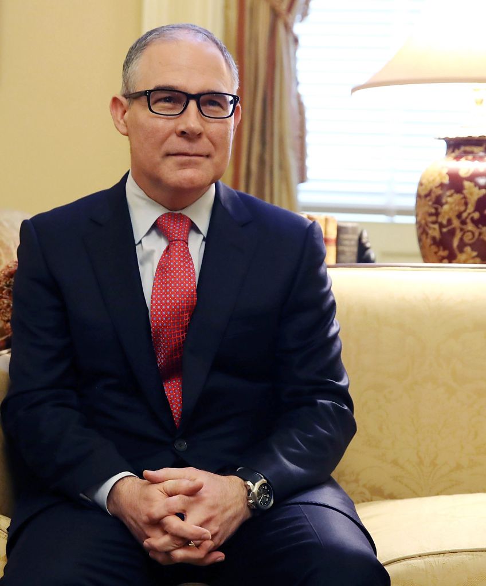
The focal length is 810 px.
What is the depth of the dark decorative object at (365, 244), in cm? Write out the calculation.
Endpoints: (363, 229), (363, 263)
Physical span ≈ 10.1 cm
Apparent span = 263 - 229 = 34 px
Distance from the camera = focal length * physical span / apparent span = 810 * 10.1 / 34 = 240.6 cm
